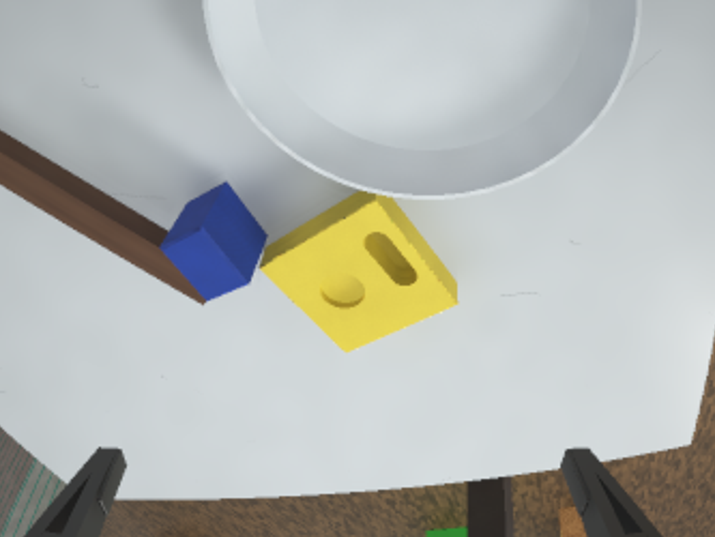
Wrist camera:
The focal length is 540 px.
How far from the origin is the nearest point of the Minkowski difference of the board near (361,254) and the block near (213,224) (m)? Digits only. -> 0.005
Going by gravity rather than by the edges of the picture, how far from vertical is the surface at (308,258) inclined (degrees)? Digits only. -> 90
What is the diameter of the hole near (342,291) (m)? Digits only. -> 0.020
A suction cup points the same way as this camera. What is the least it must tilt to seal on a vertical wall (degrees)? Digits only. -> 51
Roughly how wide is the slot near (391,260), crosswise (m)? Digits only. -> 0.011
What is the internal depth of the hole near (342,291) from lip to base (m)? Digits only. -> 0.004
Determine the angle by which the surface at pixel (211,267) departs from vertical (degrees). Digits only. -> 90
